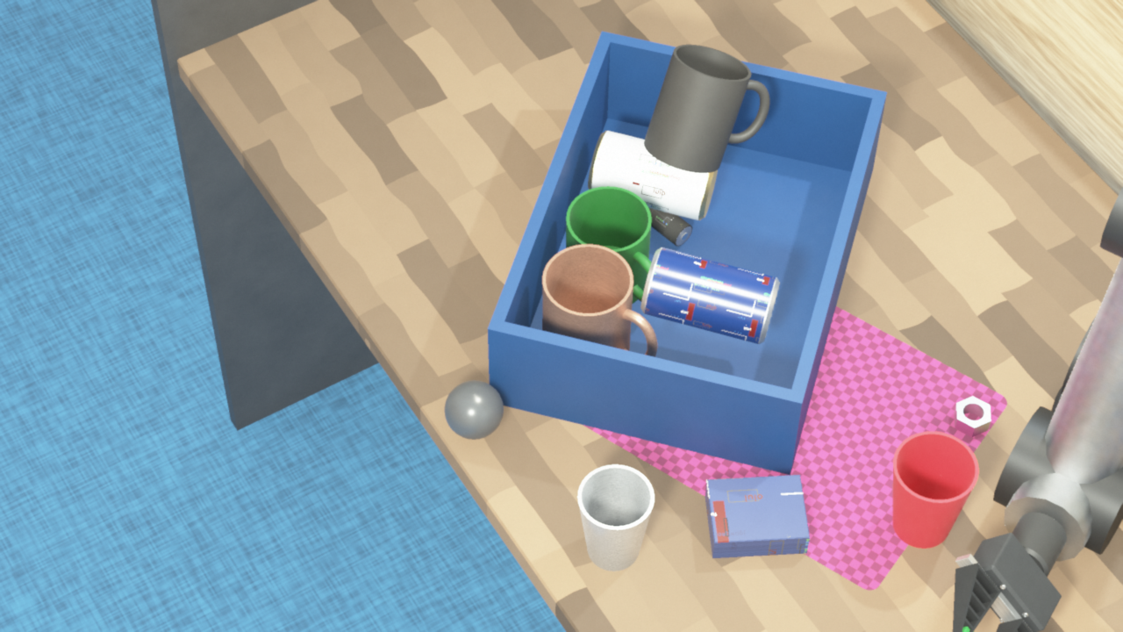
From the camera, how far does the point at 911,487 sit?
2.14 meters

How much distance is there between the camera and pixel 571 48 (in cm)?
250.8

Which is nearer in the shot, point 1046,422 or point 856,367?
point 1046,422

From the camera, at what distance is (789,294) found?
7.551ft

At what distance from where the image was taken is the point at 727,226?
2354mm

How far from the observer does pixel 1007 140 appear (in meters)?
2.43

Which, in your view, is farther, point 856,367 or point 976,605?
point 856,367

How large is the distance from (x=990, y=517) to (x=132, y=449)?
1324mm

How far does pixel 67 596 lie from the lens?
2.91 m

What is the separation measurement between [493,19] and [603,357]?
572mm

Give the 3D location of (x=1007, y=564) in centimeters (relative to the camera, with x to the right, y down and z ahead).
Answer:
(39.1, 21.8, 199.8)

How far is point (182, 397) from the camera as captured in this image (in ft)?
10.15

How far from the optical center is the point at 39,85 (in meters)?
3.44

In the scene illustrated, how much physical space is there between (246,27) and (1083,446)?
3.417ft

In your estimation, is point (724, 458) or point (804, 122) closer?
point (724, 458)

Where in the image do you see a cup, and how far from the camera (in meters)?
(931, 478), 2.131 meters

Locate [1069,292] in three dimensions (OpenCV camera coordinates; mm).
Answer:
(515, -24, 2310)

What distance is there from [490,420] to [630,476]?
163 millimetres
